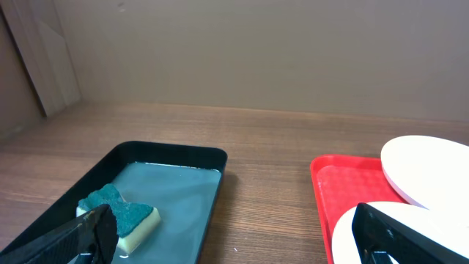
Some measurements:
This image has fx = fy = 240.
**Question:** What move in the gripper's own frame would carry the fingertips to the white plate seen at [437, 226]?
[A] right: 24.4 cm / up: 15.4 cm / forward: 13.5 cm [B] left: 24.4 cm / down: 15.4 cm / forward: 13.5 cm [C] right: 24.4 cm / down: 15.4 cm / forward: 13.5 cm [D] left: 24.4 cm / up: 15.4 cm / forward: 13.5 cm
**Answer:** [C] right: 24.4 cm / down: 15.4 cm / forward: 13.5 cm

